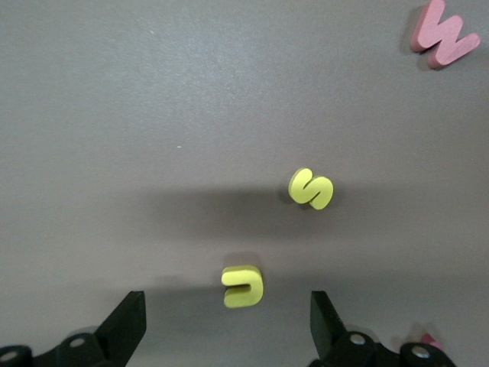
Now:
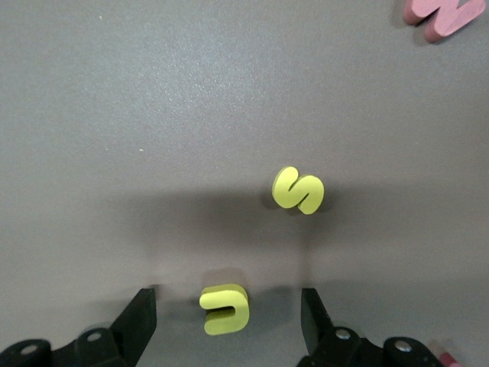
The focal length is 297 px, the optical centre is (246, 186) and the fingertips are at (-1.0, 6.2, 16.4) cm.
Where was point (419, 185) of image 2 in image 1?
[415, 189]
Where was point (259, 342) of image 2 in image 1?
[269, 316]
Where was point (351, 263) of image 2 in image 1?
[353, 253]
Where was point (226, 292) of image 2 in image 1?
[244, 272]
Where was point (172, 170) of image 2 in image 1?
[204, 166]
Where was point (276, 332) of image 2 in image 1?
[284, 308]
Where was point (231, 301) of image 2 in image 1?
[248, 280]
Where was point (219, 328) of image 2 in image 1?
[237, 302]
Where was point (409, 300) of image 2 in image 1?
[400, 288]
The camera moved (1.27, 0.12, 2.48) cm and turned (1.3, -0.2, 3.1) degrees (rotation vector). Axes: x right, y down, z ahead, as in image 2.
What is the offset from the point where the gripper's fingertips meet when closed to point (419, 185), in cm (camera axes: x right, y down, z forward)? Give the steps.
Match in image 1: (415, 189)
Lens distortion: small
With the camera's turn undone = (415, 189) rotated by (-1.3, 0.2, -3.1) degrees = (416, 187)
Shift in x = 416 − 419 = -3 px, too small to triangulate
Depth by eye ≈ 15.2 cm
Right of the camera = (x − centre x) × depth / focal length = (419 − 246) × 15.2 / 297 = 8.9 cm
Down from the camera = (y − centre y) × depth / focal length = (185 − 186) × 15.2 / 297 = -0.1 cm
Offset = (right, down, depth) − fingertips = (8.9, -0.1, 15.2) − (-1.0, 6.2, 16.4) = (9.9, -6.3, -1.2) cm
Would the fingertips close on that exact spot? no
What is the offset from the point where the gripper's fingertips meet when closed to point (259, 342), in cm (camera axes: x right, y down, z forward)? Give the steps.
Match in image 1: (269, 316)
Lens distortion: small
With the camera's turn undone = (269, 316) rotated by (-1.3, 0.2, -3.1) degrees = (278, 323)
Shift in x = 278 − 259 = 19 px
Pixels from centre = 278 − 246 = 32 px
Depth = (focal length × move right − pixels from centre × move ahead) / shift = (297 × 1.27 − 32 × 2.48) / 19 = (377.19 − 79.36) / 19 = 297.83 / 19 = 15.7 cm
Right of the camera = (x − centre x) × depth / focal length = (259 − 246) × 15.7 / 297 = 0.7 cm
Down from the camera = (y − centre y) × depth / focal length = (342 − 186) × 15.7 / 297 = 8.2 cm
Offset = (right, down, depth) − fingertips = (0.7, 8.2, 15.7) − (-1.0, 6.2, 16.4) = (1.7, 2.0, -0.7) cm
Would the fingertips close on that exact spot? no
